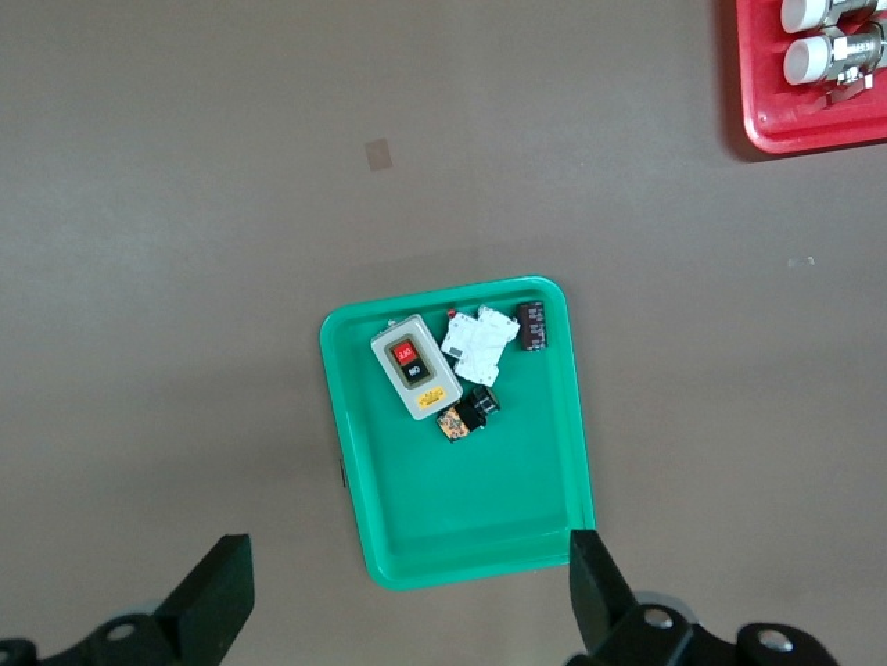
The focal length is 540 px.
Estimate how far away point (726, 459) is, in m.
0.622
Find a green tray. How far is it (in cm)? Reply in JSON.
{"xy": [491, 502], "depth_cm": 62.4}
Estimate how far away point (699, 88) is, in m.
0.554
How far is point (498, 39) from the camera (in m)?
0.544
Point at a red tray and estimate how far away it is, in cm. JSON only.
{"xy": [786, 118], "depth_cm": 55.9}
